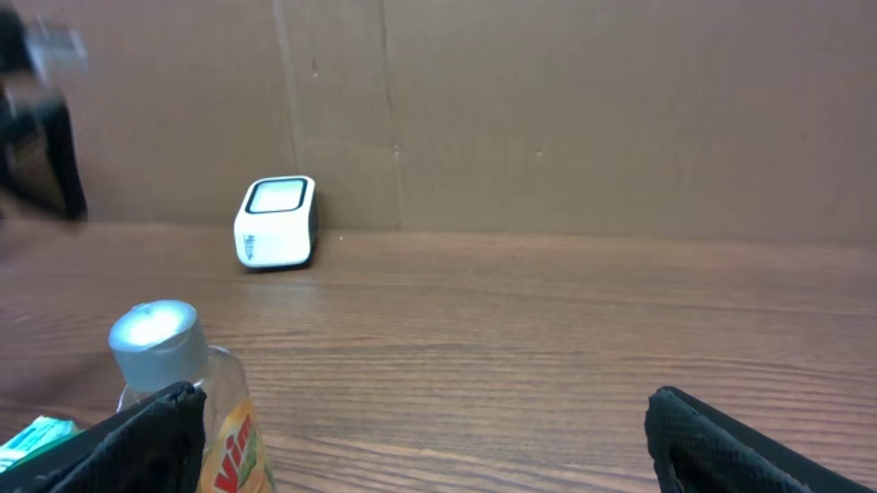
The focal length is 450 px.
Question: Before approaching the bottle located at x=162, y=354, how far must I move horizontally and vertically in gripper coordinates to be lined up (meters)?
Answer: The gripper should go 0.103 m to the left and 0.035 m down.

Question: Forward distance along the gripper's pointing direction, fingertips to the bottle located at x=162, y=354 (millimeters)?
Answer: 62 mm along the approach axis.

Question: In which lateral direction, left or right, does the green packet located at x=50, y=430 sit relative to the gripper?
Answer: Looks like left.

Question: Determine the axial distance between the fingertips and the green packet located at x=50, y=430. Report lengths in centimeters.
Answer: Something like 14.7 cm.

